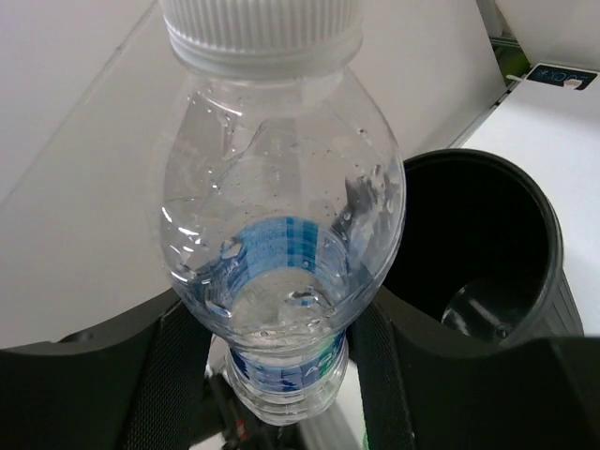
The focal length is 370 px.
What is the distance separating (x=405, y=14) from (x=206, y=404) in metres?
0.644

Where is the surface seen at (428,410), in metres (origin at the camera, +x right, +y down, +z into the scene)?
(0.021, 0.030, 0.060)

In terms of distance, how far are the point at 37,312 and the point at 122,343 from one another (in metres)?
0.700

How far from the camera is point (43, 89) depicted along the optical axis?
17.92 inches

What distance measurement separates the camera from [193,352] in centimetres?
11.1

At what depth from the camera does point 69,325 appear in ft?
2.181

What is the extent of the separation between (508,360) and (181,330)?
3.21 inches

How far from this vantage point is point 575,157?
55.4cm

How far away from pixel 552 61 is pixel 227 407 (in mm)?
777

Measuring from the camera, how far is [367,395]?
0.112 metres

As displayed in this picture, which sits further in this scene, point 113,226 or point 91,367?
point 113,226

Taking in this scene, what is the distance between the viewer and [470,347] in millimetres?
70

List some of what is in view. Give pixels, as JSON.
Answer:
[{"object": "bottle", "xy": [273, 206]}]

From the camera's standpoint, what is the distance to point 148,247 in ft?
2.096

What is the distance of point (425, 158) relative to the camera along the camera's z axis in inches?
15.64

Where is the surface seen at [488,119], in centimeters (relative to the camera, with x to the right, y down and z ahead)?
(36.3, -21.4, 70.0)

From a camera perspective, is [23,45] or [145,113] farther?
[145,113]
